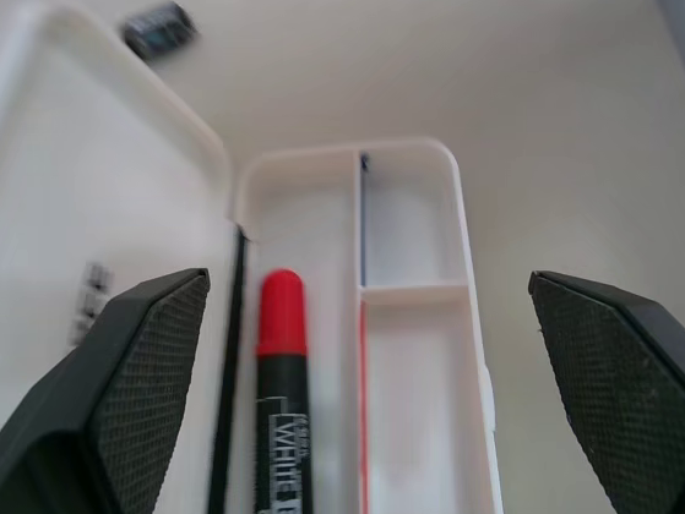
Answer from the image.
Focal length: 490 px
Where along the depth axis is the red marker at <280, 381>, counting from the camera? Use inches.
6.0

Where along the depth axis is the spot at <43, 388>, counting from the camera? Use inches.
2.4

Where along the depth axis is the spot at <484, 441>, counting from the camera? Use inches.
5.4

